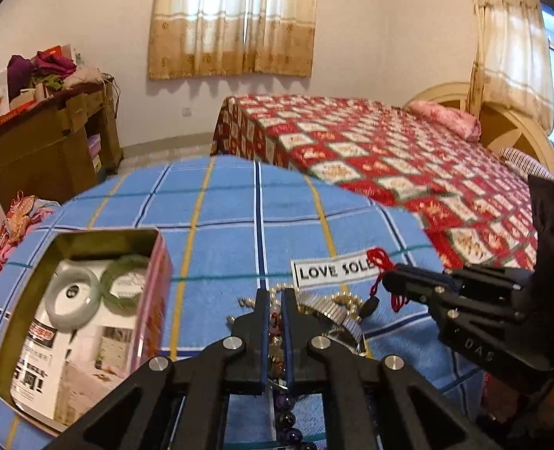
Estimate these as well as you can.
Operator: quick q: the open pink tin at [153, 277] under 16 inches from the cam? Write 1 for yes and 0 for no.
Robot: 1
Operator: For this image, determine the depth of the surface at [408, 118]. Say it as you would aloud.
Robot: Fifty-two inches
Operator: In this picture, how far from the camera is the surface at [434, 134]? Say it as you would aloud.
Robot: Forty-two inches
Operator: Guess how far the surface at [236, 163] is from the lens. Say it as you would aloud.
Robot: Sixteen inches
